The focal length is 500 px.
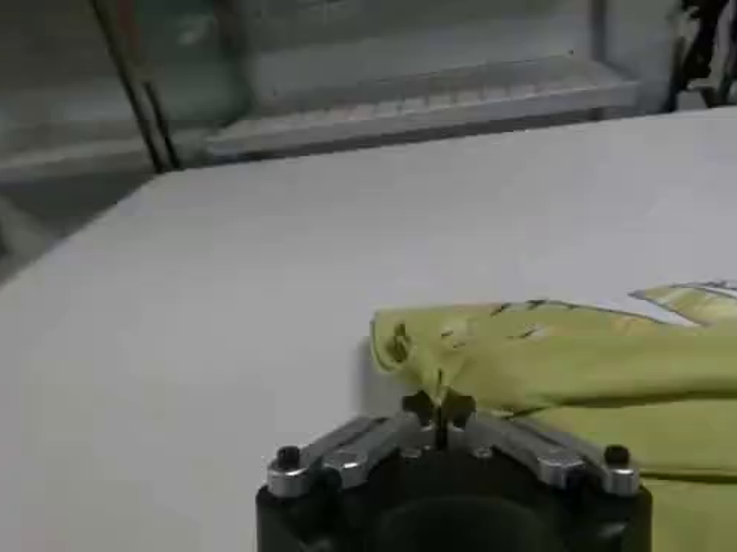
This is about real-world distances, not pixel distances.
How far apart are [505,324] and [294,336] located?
121 millimetres

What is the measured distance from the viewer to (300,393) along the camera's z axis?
251 millimetres

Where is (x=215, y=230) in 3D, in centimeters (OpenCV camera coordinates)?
(-13.7, -4.1, 46.0)

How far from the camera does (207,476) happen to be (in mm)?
216

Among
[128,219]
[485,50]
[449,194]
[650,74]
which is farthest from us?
[485,50]

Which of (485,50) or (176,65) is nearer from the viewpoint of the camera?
(176,65)

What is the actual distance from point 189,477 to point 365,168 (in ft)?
1.27

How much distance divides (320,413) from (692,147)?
0.43 metres

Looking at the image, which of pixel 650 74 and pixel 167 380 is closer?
pixel 167 380

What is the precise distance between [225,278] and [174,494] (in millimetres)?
188

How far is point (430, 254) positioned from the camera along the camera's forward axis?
0.35 metres

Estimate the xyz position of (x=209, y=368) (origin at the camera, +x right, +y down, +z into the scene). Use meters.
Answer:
(-0.088, 0.052, 0.284)

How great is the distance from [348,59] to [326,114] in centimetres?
28.6

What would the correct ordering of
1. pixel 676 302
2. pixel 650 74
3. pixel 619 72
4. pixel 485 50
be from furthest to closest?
pixel 485 50, pixel 619 72, pixel 650 74, pixel 676 302

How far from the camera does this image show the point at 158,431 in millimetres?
247

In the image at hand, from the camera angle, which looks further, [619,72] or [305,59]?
[305,59]

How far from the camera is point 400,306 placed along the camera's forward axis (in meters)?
0.30

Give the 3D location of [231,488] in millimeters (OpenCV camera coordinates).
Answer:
(-56, 88, 208)

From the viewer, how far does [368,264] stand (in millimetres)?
357

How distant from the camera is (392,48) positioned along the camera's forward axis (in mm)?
1274

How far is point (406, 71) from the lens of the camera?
4.254 ft

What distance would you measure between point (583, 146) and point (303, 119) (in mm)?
738

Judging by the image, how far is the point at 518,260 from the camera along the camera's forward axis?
323 mm
